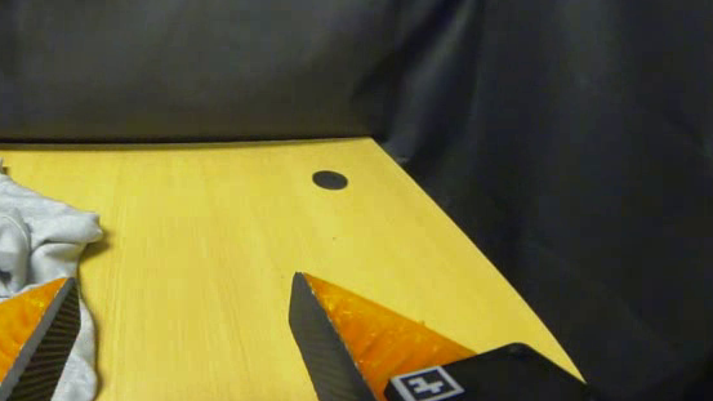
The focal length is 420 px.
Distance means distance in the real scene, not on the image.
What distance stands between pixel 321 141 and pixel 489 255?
0.50 meters

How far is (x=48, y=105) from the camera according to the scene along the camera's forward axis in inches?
19.33

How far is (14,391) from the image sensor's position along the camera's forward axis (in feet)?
0.21

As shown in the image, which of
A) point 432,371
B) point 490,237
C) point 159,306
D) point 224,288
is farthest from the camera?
point 490,237

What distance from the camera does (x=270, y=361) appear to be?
1.143 feet

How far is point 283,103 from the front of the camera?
67.0cm

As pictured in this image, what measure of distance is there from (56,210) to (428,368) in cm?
47.9

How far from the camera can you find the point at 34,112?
48.7 centimetres

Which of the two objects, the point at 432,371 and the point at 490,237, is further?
the point at 490,237

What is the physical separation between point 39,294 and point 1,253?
248mm

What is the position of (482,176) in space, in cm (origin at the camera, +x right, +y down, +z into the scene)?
(28.6, -4.6, 90.2)

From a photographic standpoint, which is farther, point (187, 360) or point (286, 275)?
point (286, 275)

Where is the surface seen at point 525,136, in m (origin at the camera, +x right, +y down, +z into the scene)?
(0.351, -0.119, 0.787)

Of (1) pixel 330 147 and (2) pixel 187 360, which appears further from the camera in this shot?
(1) pixel 330 147

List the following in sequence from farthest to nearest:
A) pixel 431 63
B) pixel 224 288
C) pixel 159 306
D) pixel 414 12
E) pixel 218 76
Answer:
pixel 431 63
pixel 414 12
pixel 218 76
pixel 224 288
pixel 159 306

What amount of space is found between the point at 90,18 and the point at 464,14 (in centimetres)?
68.1

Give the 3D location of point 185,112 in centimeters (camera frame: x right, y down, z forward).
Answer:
(-27.0, -15.7, 60.3)

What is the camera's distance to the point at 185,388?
0.30m

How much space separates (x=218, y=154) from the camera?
64.7 cm

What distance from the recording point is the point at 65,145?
0.56 meters

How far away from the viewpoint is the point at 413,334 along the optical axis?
12.3cm

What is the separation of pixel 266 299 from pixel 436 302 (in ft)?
0.62

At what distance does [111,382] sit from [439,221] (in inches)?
18.20
